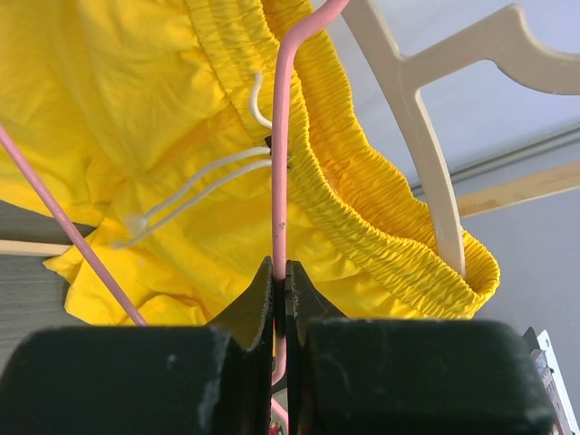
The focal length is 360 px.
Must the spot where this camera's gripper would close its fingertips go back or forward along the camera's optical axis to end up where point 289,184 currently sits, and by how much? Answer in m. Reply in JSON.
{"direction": "forward", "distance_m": 0.091}

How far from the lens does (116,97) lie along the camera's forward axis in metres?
0.271

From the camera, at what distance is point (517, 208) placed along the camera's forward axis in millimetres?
758

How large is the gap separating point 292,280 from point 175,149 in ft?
0.693

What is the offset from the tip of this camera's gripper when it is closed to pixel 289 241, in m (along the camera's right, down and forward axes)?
(0.002, -0.001, 0.135)

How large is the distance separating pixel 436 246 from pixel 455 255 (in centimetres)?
1.3

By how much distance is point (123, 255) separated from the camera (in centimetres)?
47.1

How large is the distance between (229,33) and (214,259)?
0.769 ft

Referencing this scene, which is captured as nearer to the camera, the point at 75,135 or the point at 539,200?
the point at 75,135

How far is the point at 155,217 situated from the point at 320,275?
16.1 centimetres

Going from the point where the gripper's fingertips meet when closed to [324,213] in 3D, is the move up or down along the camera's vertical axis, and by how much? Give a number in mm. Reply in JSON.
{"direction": "up", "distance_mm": 22}

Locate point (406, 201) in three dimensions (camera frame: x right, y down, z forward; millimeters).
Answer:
(76, -12, 234)

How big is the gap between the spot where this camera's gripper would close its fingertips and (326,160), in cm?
11.2

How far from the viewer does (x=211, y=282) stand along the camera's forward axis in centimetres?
38.2

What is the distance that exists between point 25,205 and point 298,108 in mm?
411

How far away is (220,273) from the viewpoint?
14.87 inches

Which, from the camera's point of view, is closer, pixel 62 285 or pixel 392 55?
pixel 392 55

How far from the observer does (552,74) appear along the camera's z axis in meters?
0.150

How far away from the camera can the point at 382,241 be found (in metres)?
0.224

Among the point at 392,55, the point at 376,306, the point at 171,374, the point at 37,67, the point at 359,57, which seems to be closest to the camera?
the point at 171,374

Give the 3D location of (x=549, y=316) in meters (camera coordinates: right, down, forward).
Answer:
(0.514, 0.194, 0.699)

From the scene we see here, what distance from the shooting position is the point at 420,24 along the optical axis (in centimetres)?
40.1

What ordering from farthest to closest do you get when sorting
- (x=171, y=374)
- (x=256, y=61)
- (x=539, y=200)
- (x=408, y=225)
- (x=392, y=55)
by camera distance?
(x=539, y=200) > (x=408, y=225) > (x=256, y=61) > (x=392, y=55) > (x=171, y=374)

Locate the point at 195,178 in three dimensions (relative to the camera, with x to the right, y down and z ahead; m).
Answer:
(-0.071, -0.030, 0.264)

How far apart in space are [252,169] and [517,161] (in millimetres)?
745

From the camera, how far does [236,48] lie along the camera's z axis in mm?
208

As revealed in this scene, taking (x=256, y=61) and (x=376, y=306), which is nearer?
(x=256, y=61)
